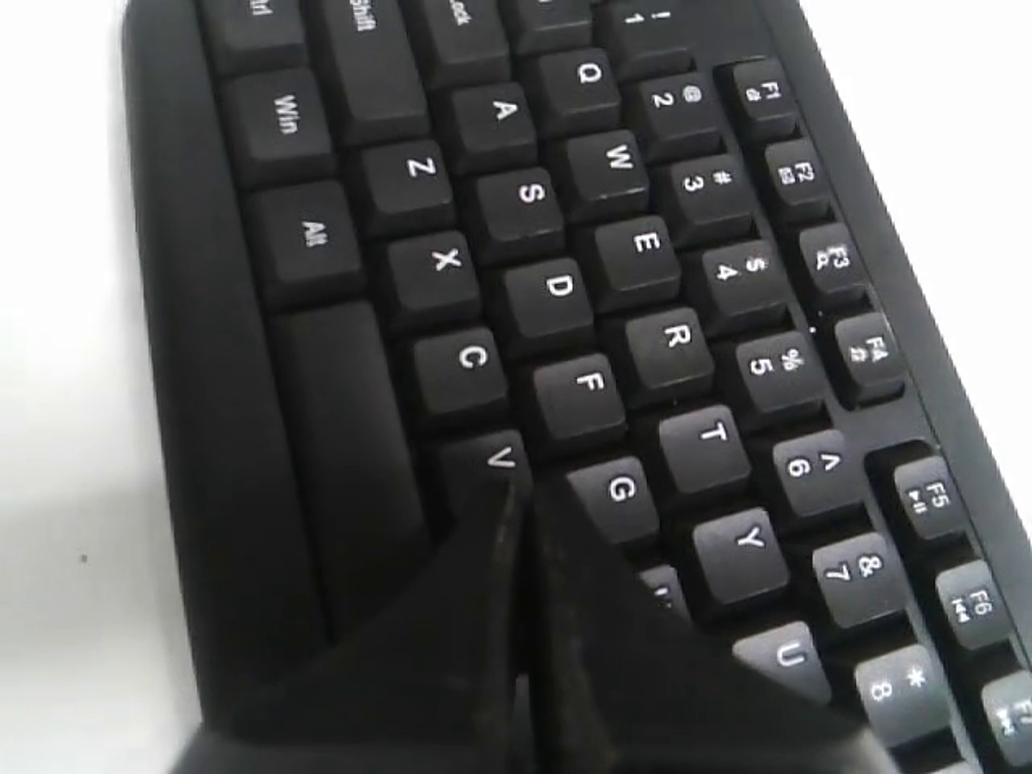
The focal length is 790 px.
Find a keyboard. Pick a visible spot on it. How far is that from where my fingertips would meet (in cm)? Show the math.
Where the fingertips would meet: pixel (525, 576), depth ≈ 12.0 cm
Keyboard: pixel (571, 245), depth ≈ 15.0 cm
Ahead = object depth - fingertip depth = 15.0 - 12.0 = 3.0 cm
Right of the fingertips ≈ 0.9 cm
Down from the fingertips ≈ -5.4 cm
Total distance = sqrt(ahead^2 + right^2 + down^2) = sqrt(3.0^2 + 0.9^2 + (-5.4)^2) = 6.2 cm
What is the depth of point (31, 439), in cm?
14.1
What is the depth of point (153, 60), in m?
0.152
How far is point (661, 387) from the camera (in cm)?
14.2
